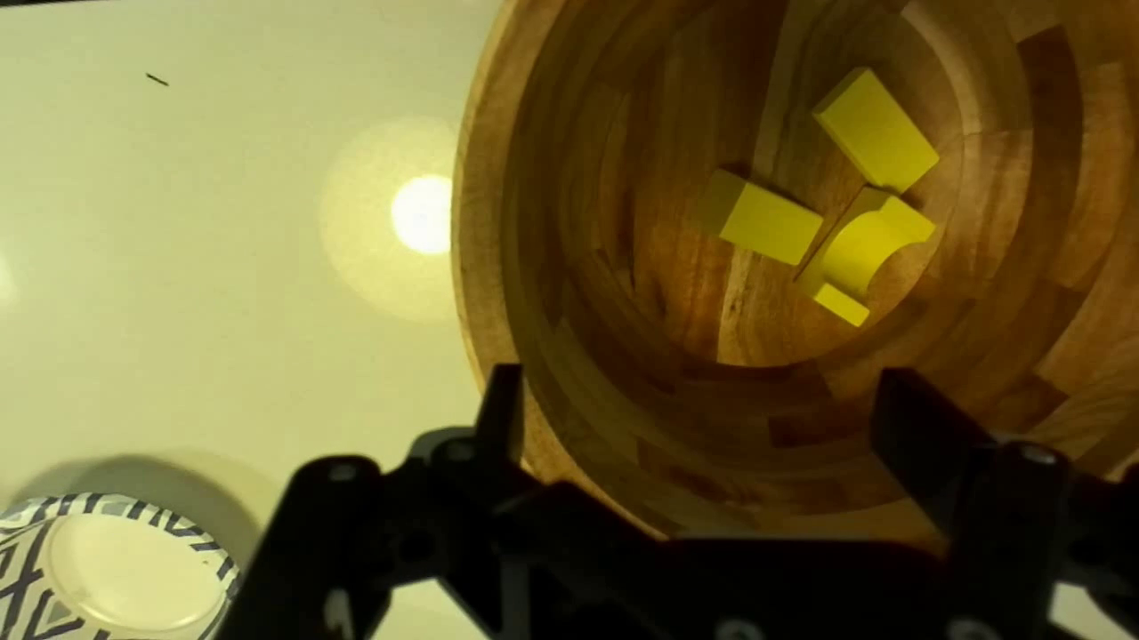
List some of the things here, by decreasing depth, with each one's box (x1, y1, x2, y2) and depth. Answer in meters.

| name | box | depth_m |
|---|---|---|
| patterned paper plate | [0, 493, 239, 640] | 0.392 |
| wooden bowl | [453, 0, 1139, 540] | 0.348 |
| yellow arch block | [797, 188, 936, 326] | 0.322 |
| yellow rectangular block | [698, 170, 822, 266] | 0.313 |
| yellow rectangular block | [814, 68, 940, 195] | 0.309 |

